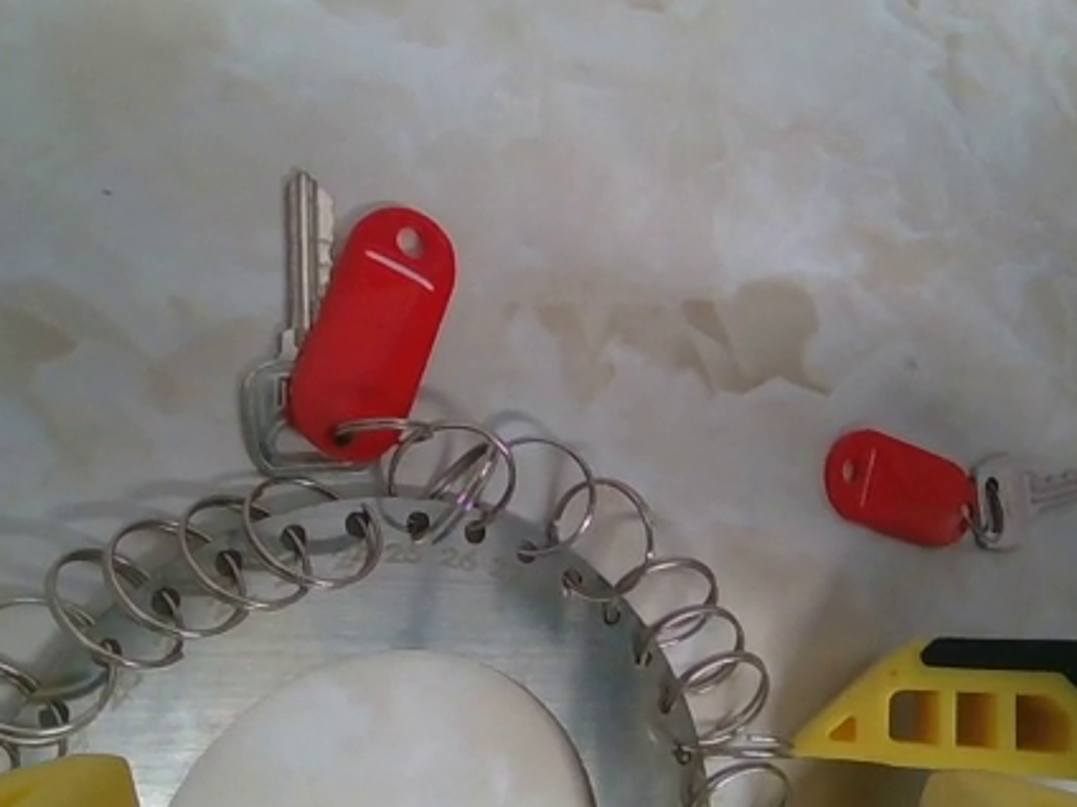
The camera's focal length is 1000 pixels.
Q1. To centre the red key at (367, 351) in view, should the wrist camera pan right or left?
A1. Left

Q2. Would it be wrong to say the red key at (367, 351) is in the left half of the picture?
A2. No

